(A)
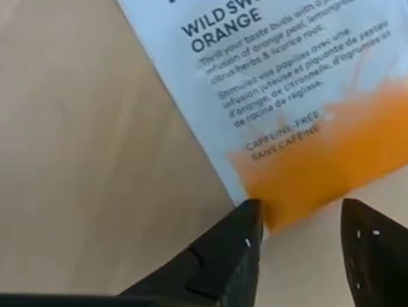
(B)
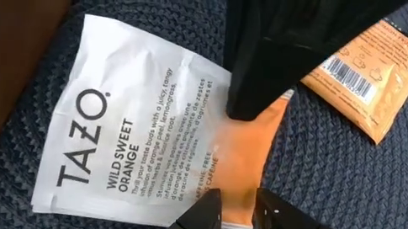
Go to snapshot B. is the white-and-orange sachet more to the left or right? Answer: left
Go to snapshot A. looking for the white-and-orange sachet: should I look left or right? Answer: right
